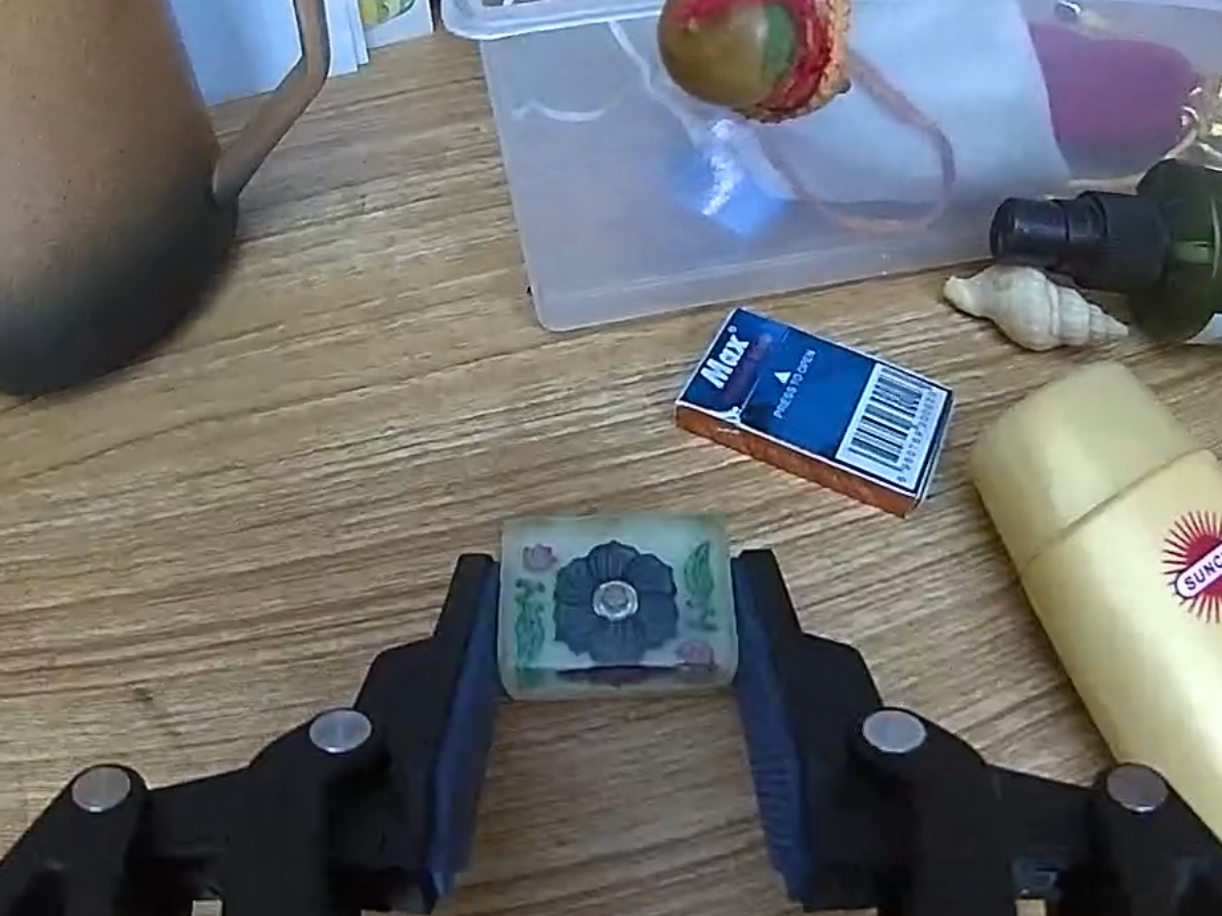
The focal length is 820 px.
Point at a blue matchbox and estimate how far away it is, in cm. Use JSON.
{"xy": [815, 424], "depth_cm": 14.3}
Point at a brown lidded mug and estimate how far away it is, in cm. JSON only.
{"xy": [11, 99], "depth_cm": 10.8}
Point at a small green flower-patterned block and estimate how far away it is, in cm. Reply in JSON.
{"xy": [616, 606], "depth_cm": 11.5}
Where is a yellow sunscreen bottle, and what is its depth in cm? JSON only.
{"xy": [1188, 630], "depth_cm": 9.5}
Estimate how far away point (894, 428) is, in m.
0.141
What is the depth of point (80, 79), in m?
0.118
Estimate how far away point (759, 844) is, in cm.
10.4
